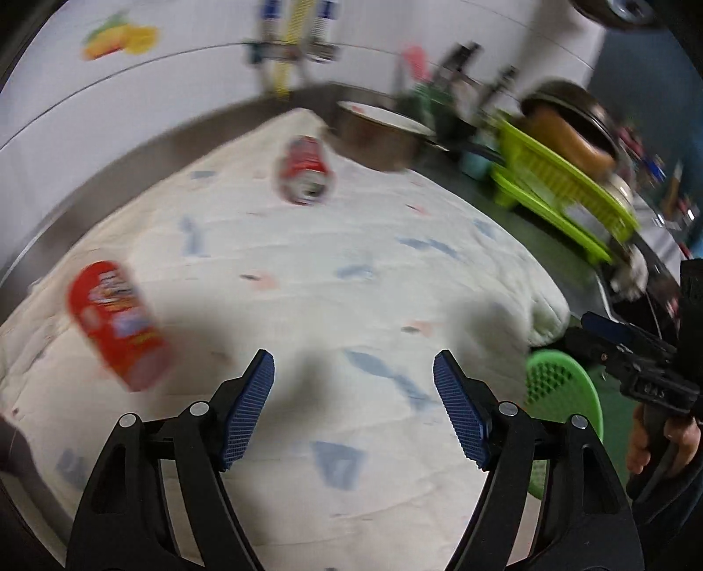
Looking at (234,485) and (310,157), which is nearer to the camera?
(234,485)

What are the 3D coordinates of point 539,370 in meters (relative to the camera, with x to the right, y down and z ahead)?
(0.343, 0.159, 0.397)

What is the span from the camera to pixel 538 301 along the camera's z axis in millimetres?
369

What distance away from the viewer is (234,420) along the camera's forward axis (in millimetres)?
70

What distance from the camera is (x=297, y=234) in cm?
32.7

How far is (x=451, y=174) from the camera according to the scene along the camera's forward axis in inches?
21.95

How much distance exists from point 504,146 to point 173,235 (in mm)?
604

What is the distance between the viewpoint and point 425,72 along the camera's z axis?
0.456 m

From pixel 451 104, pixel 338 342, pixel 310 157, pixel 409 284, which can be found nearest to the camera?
pixel 338 342

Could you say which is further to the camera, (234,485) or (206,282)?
(206,282)

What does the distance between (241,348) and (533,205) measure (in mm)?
586

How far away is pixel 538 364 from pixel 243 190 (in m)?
0.560

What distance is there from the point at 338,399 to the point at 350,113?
0.440 metres

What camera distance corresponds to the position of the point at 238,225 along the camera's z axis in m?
0.318

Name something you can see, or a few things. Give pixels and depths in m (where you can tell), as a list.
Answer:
- red snack tube (118, 325)
- lime-green dish rack (567, 184): 0.402 m
- red soda can (304, 170): 0.325 m
- white patterned cloth (334, 272): 0.299 m
- metal pot (382, 136): 0.414 m

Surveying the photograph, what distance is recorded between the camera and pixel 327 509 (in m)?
0.154

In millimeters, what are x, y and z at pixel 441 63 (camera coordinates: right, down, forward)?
(249, -630, 552)

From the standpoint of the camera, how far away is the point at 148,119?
21.2 cm
